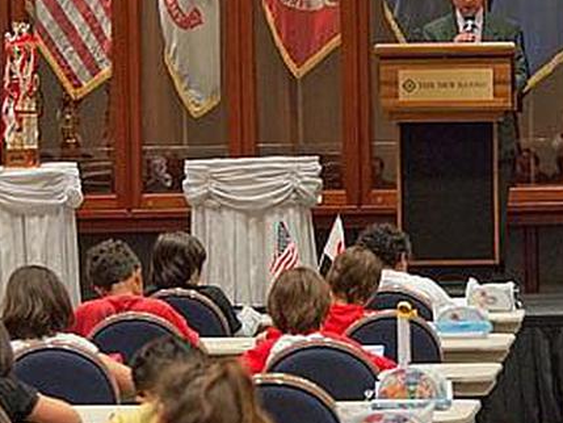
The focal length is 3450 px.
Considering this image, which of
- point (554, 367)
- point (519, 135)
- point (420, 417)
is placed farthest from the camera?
point (519, 135)

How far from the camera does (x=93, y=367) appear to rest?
10.1 m

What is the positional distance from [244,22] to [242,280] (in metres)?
3.11

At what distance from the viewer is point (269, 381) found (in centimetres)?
845

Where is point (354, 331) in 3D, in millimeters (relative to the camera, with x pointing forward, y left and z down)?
(11510, -246, 401)

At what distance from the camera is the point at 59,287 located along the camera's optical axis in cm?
1086

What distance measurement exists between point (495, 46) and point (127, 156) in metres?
5.12

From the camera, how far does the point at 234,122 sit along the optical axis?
68.2ft

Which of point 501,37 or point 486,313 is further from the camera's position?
point 501,37

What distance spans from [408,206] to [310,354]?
7.06 meters

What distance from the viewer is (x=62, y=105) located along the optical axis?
21.1m

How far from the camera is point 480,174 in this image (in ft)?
54.6

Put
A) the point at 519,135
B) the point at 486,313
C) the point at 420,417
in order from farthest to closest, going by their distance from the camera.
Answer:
1. the point at 519,135
2. the point at 486,313
3. the point at 420,417

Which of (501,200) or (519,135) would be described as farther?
(519,135)

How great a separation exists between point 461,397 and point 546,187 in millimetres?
8943

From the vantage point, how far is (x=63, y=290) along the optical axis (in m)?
10.8

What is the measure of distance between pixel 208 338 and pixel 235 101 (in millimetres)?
7839

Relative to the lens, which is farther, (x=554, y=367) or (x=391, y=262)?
(x=554, y=367)

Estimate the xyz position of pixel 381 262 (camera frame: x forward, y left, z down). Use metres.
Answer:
(13.24, -0.38, 0.19)

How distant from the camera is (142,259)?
21080mm

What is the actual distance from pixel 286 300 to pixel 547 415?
20.0ft

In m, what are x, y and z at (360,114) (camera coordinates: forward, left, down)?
(20.68, -0.47, -0.58)

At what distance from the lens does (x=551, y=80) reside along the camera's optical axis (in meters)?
20.4
